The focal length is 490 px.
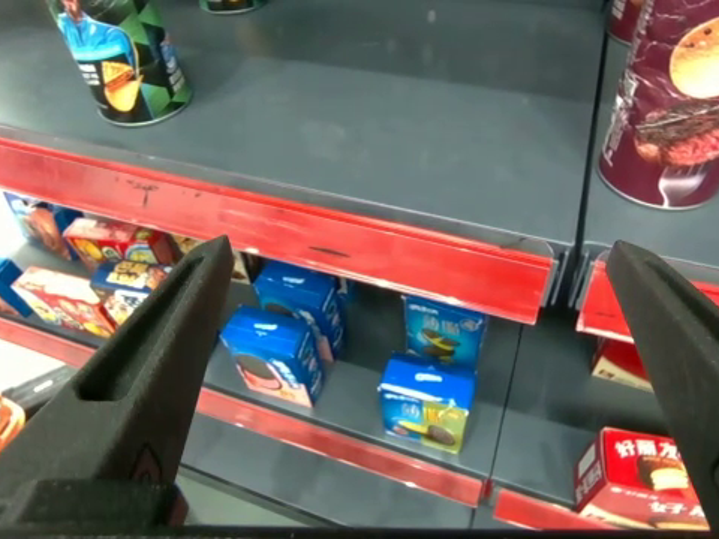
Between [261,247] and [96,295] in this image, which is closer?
[261,247]

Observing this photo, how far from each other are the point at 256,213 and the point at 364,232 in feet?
0.244

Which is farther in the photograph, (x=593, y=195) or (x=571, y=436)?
(x=571, y=436)

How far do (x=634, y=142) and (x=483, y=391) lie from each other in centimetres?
44.4

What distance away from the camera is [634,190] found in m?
0.266

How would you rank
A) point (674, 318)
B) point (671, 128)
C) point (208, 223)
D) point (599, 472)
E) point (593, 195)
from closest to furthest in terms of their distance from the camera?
point (674, 318)
point (671, 128)
point (593, 195)
point (208, 223)
point (599, 472)

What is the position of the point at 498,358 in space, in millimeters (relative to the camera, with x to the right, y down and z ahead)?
(188, 122, 658)

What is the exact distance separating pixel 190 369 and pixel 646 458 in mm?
505

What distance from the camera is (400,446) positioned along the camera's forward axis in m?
0.593

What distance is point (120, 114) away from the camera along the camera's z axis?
1.161 feet

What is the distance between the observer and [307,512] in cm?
89.9

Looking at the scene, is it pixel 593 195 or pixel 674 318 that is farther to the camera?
pixel 593 195

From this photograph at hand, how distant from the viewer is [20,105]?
1.266ft

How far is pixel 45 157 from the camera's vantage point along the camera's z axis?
14.03 inches

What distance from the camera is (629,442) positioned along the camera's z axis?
0.469 m

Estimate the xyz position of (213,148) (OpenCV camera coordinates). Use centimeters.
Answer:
(-9.9, -8.2, 34.1)

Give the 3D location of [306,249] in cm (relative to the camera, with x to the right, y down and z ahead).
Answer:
(-3.4, -1.3, 31.7)

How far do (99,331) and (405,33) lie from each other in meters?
0.594

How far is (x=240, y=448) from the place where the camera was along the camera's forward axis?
962 mm

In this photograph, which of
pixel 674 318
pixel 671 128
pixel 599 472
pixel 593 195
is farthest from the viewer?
pixel 599 472

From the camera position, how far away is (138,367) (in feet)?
0.282

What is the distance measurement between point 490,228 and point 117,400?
0.782ft

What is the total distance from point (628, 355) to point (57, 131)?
0.627 metres
